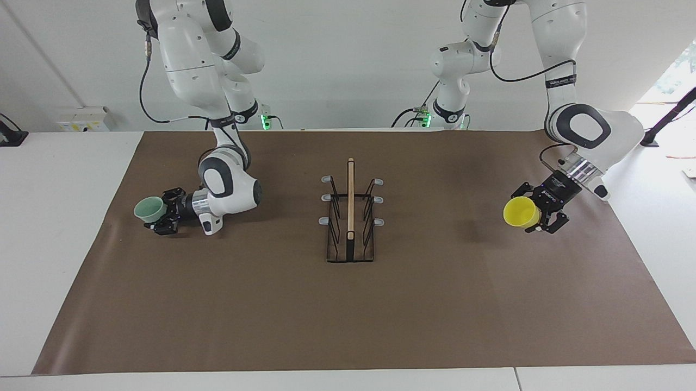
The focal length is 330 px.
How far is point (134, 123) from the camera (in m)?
1.941
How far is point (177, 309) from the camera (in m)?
0.859
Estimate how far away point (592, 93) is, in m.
1.926
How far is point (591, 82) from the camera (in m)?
1.861
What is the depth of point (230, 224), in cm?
100.8
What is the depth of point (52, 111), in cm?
183.8
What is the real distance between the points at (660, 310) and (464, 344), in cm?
55.0
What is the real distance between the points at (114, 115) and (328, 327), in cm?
183.5
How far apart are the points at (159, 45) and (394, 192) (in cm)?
74.1
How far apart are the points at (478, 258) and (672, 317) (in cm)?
50.5
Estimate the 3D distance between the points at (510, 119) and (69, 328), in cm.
224.1
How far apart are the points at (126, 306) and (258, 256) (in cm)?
34.6
